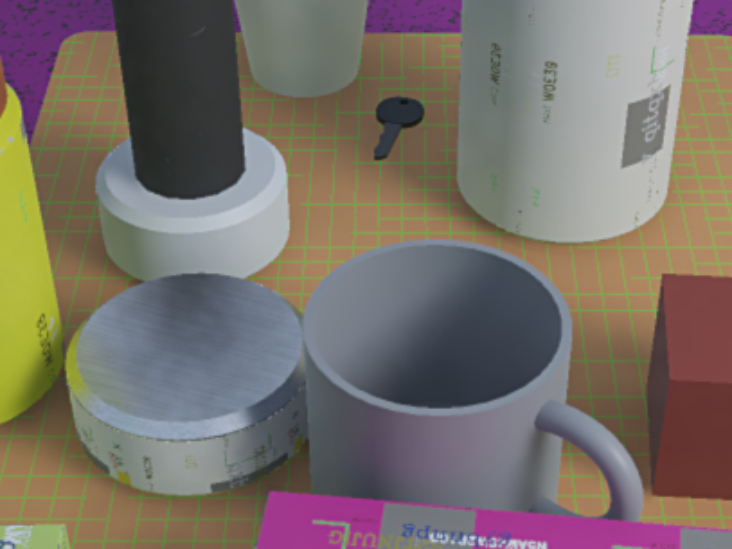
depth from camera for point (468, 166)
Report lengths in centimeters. About 64.8 centimeters.
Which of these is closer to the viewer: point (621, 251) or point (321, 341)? Point (321, 341).
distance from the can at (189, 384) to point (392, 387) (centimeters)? About 7.4 centimeters.
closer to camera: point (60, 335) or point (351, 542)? Point (351, 542).
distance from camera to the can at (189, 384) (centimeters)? About 53.3 centimeters.
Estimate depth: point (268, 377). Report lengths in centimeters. About 53.6 centimeters.
